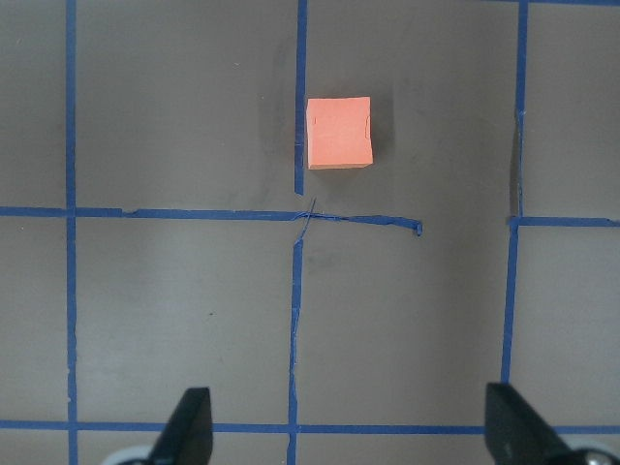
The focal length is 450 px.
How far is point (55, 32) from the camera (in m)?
0.468
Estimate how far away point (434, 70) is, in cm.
48.0
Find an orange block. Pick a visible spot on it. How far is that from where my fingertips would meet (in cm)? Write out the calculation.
Where the fingertips would meet: at (345, 396), depth ≈ 16.0 cm
Orange block: at (339, 121), depth ≈ 42.7 cm
Forward = object depth − fingertip depth = 42.7 − 16.0 = 26.7 cm
Right of the fingertips ≈ 1.5 cm
Down from the fingertips ≈ -16.5 cm
Total distance = √(forward² + right² + down²) = √(26.7² + 1.5² + (-16.5)²) = 31.4 cm
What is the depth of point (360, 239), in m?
0.491
